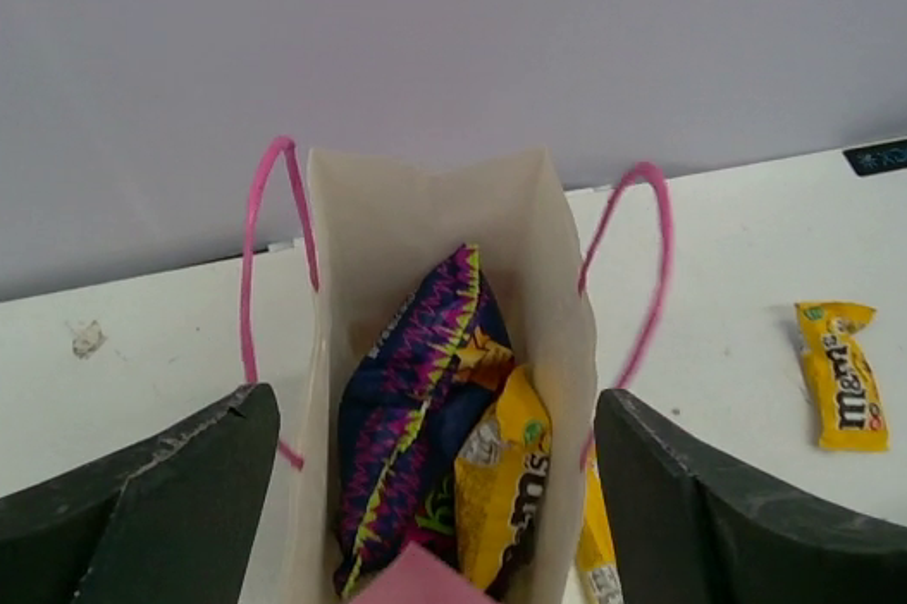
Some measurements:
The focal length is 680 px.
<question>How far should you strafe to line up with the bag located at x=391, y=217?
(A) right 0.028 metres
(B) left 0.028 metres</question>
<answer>(B) left 0.028 metres</answer>
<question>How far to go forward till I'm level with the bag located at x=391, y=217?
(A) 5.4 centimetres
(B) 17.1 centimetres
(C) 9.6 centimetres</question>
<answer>(B) 17.1 centimetres</answer>
